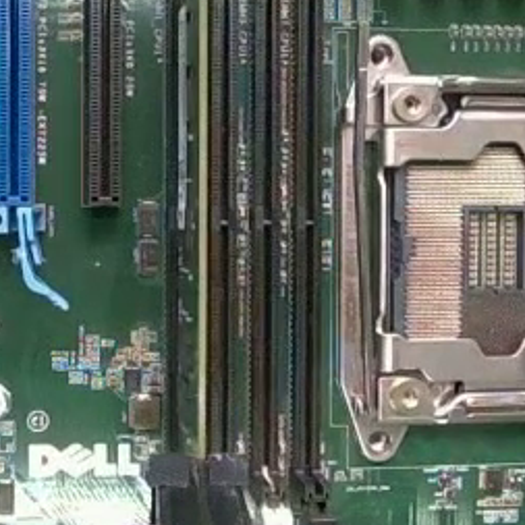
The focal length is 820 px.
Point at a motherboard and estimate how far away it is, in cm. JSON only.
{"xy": [158, 73], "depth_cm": 19.4}
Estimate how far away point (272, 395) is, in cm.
19.5
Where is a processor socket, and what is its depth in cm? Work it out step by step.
Position in the image: (490, 233)
Endpoints: (483, 78), (493, 421)
Size in pixels = √((493 − 483)² + (421 − 78)²) = 343 px
Physical size ≈ 8.3 cm
Depth = focal length × physical size / size in pixels = 820 × 8.3 / 343 = 19.8 cm
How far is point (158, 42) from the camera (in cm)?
19.4
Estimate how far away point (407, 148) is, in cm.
19.4
